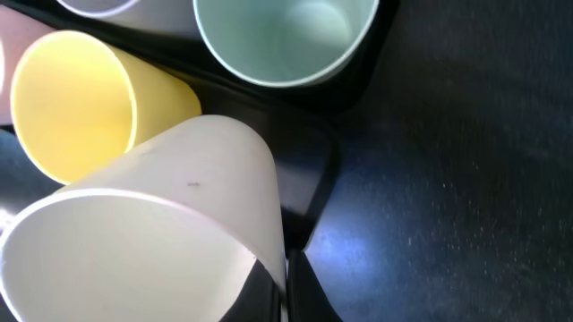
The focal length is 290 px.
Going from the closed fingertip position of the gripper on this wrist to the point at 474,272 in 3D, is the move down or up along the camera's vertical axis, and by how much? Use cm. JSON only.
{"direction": "down", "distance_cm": 4.1}

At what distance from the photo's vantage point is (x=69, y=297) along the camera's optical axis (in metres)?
0.089

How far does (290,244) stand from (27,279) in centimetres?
15.5

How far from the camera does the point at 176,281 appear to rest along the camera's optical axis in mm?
114

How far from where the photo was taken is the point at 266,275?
0.081 m

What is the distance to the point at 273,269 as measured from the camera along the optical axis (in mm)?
77

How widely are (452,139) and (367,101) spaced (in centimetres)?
5.8

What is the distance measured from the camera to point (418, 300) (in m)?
0.200

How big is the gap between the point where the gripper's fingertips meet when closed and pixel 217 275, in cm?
3.7

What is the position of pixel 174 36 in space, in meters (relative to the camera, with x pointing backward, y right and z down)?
(-0.204, -0.078, -0.089)

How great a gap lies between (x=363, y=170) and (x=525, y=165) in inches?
3.76

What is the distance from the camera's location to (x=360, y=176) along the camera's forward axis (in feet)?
0.648

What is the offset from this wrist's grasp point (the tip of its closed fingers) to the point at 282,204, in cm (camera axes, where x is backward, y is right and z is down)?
(-11.3, -0.2, -0.1)

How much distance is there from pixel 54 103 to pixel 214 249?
0.121 meters

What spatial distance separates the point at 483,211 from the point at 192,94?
0.673 ft

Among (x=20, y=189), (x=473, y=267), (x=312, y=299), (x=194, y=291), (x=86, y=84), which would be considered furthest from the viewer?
(x=20, y=189)

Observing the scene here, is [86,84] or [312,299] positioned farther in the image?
[86,84]

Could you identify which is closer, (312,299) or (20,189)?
(312,299)

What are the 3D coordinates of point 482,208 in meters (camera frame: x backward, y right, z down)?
(-0.184, 0.125, 0.028)

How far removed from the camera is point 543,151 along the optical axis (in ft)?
0.566

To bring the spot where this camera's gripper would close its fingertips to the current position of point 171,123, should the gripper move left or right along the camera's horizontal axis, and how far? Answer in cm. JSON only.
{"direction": "left", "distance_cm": 6.2}

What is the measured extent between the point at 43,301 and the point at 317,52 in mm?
179

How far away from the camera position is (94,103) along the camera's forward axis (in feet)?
0.558

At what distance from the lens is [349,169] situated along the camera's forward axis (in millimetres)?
198

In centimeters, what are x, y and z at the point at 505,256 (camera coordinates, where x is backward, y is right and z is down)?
(-18.5, 14.0, 5.9)

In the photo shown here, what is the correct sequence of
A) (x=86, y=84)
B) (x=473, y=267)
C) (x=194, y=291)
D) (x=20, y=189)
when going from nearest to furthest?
(x=194, y=291) < (x=86, y=84) < (x=473, y=267) < (x=20, y=189)

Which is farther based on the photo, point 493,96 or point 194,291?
point 493,96
